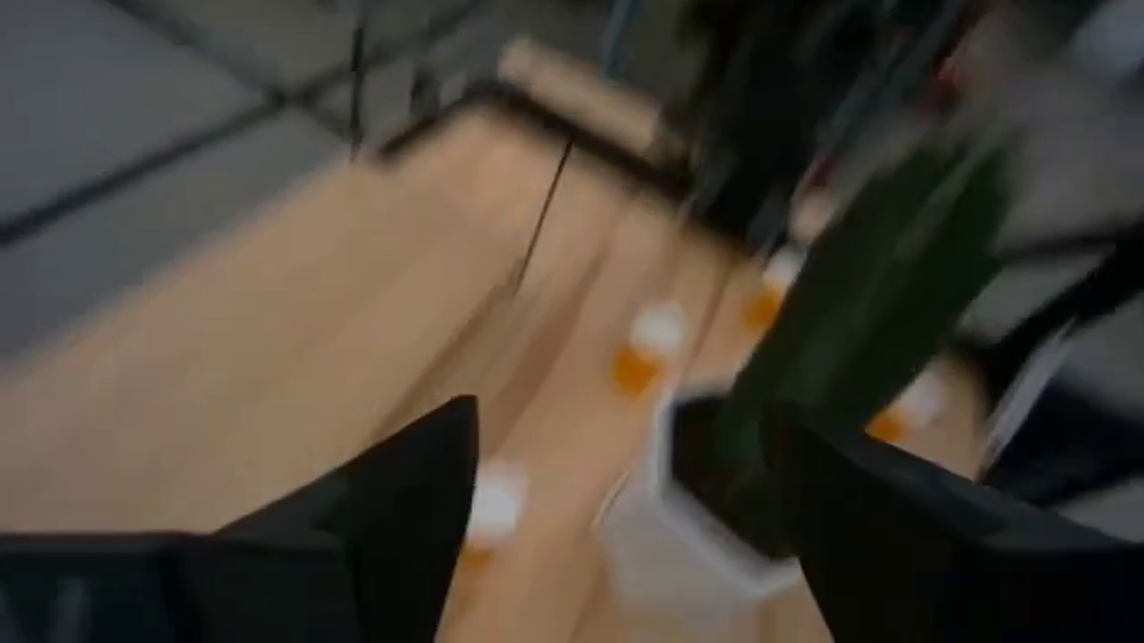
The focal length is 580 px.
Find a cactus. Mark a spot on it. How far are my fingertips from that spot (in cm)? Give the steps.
Where the fingertips would meet: at (629, 428), depth ≈ 11.0 cm
Cactus: at (900, 267), depth ≈ 21.7 cm
Ahead = object depth − fingertip depth = 21.7 − 11.0 = 10.7 cm
Right of the fingertips ≈ 11.2 cm
Down from the fingertips ≈ -4.2 cm
Distance = √(ahead² + right² + down²) = √(10.7² + 11.2² + (-4.2)²) = 16.0 cm
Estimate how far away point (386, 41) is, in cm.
241.1
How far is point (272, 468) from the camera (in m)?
0.363
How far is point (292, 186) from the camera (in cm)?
175.3
